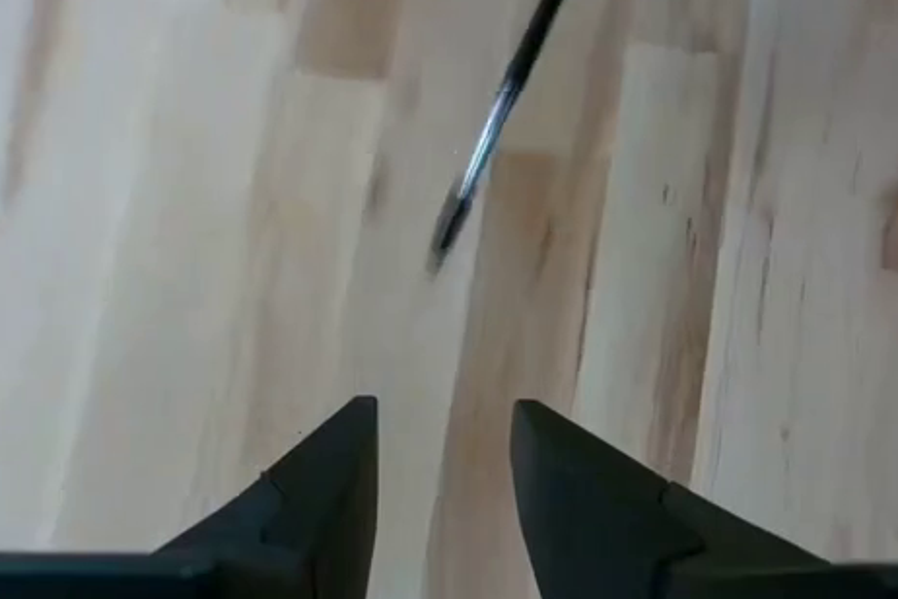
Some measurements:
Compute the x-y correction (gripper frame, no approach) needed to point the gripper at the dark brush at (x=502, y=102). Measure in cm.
right 3 cm / up 5 cm

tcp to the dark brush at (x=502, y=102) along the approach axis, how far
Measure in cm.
approximately 16 cm

